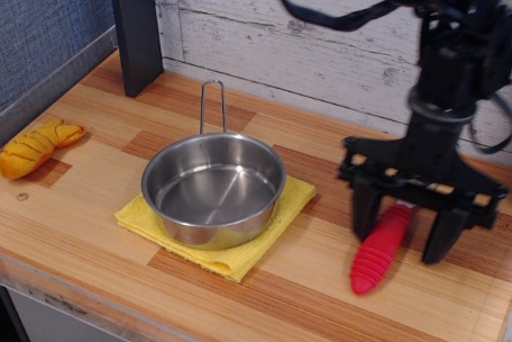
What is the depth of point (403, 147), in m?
0.409
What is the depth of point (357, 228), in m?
0.456
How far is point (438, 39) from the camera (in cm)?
37.7
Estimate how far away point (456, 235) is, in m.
0.424
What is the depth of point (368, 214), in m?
0.444
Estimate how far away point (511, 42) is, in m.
0.363
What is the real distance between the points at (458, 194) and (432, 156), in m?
0.035
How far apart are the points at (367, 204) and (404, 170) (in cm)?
3.6
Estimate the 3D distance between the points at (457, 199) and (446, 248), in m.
0.033
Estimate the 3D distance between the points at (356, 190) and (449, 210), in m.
0.059
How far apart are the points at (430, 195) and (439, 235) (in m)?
0.026
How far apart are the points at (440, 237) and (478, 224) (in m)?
0.024
